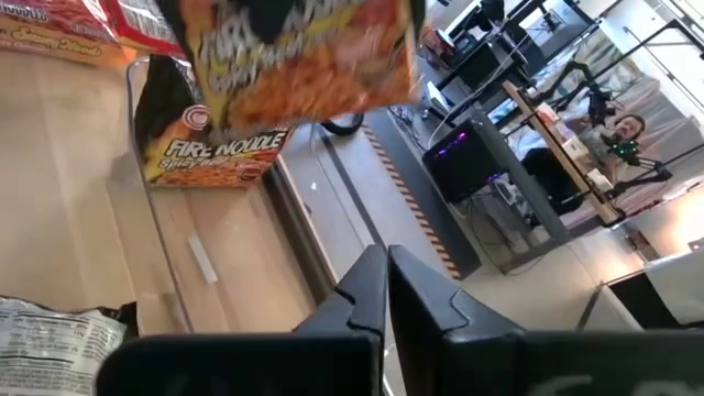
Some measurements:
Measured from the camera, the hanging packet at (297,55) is 17.8 centimetres away.
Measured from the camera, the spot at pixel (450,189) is 301.9 centimetres away.
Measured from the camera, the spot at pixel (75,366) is 19.1 centimetres away.
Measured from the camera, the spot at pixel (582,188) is 255.3 centimetres away.
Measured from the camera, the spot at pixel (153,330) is 25.5 centimetres away.
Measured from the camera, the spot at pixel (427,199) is 274.5 centimetres away.
